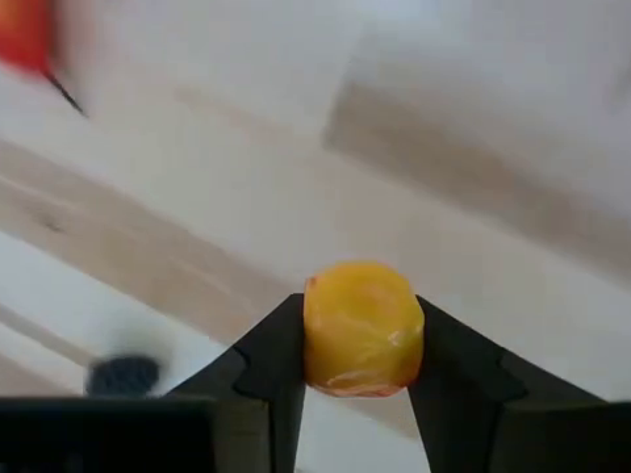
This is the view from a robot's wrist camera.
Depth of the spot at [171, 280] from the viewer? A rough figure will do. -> about 17 cm
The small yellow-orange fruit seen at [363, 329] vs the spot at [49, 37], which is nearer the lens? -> the small yellow-orange fruit seen at [363, 329]
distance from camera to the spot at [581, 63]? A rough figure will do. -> about 13 cm
